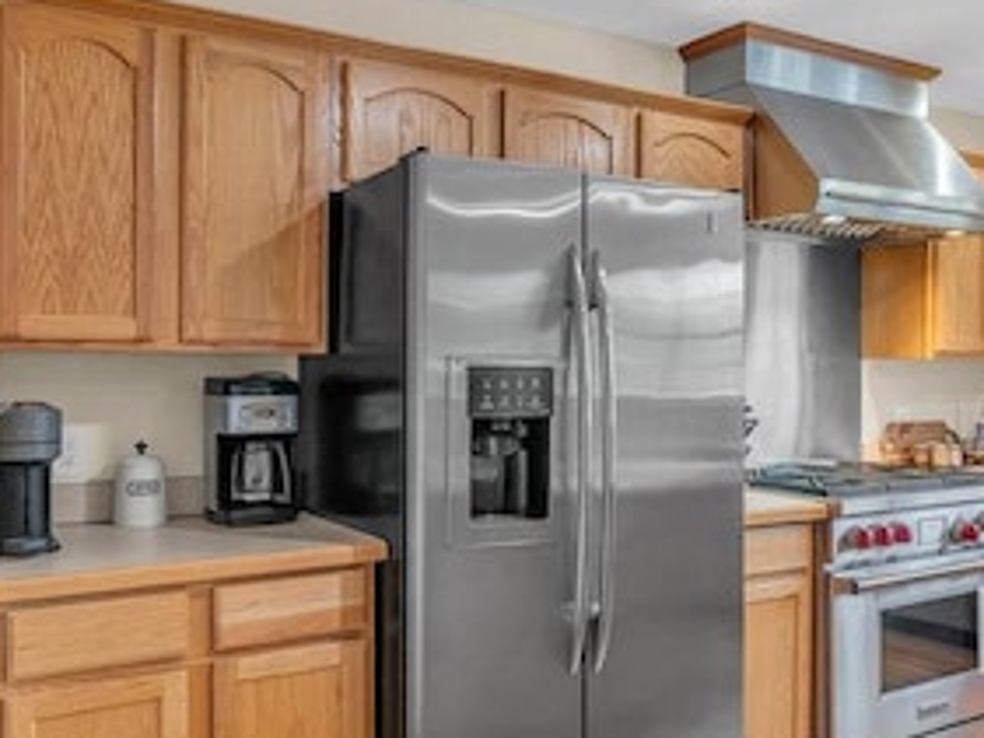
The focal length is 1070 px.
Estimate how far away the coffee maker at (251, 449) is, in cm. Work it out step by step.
Edge pixels: (251, 373), (251, 524)
Physical size ≈ 39.1 cm
Size in the image = 524 − 373 = 151 px
Distance from the camera = focal length × physical size / size in the image = 1070 × 39.1 / 151 = 277.1 cm
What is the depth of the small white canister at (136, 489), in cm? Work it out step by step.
Edge pixels: (141, 438), (138, 529)
Physical size ≈ 22.7 cm
Size in the image = √((141 − 138)² + (529 − 438)²) = 91 px
Distance from the camera = focal length × physical size / size in the image = 1070 × 22.7 / 91 = 266.9 cm
